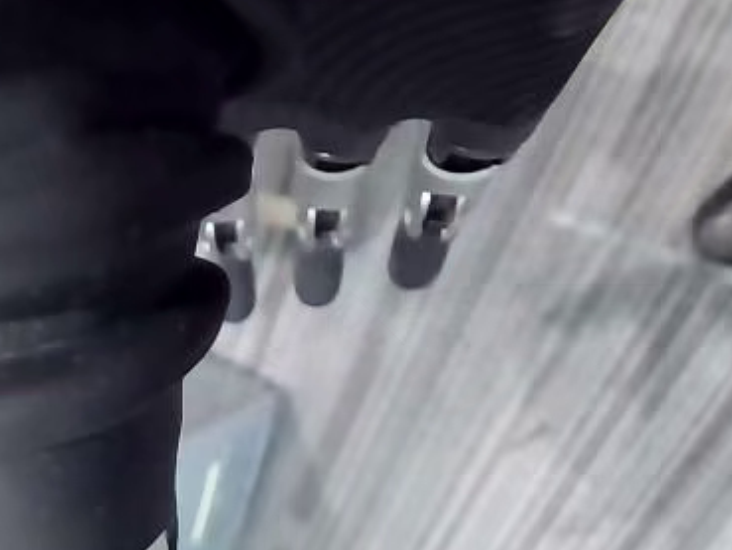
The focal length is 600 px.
depth gap point [496, 205] vs point [290, 6] - 54.6 cm
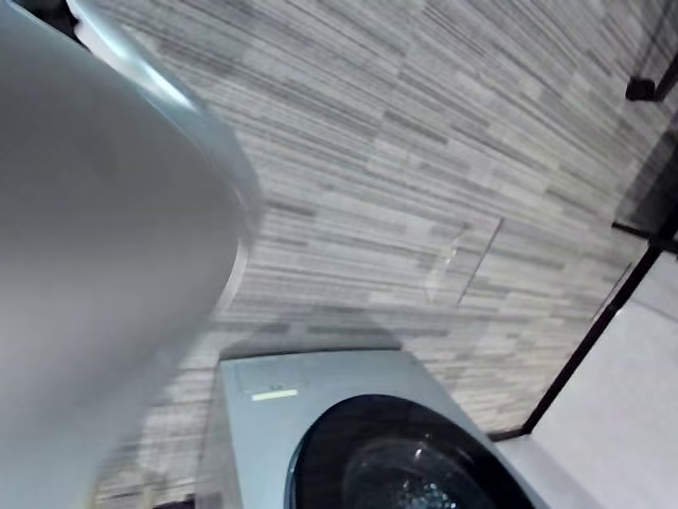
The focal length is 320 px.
depth gap point [248, 344] vs point [261, 100] - 18.1 cm
